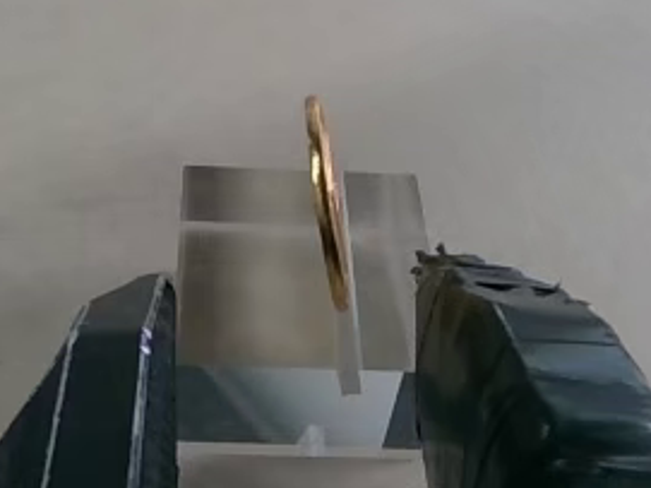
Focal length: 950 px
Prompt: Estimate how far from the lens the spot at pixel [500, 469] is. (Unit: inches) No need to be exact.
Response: Approx. 3 in

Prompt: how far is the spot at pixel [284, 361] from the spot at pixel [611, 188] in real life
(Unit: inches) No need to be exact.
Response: Approx. 3 in

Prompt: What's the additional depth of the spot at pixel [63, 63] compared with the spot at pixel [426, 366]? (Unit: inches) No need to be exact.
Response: Approx. 3 in

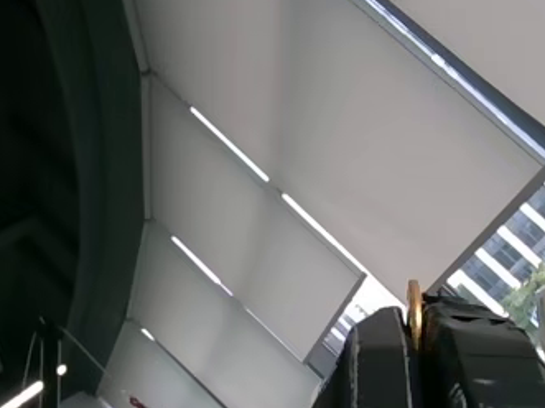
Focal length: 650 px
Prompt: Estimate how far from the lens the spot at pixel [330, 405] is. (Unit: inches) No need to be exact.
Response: Approx. 3 in

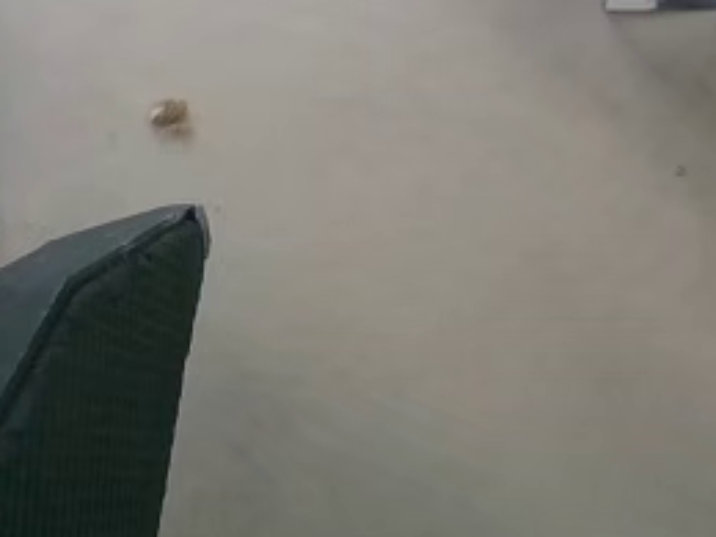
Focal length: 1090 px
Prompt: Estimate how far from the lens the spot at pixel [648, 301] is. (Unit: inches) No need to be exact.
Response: Approx. 8 in

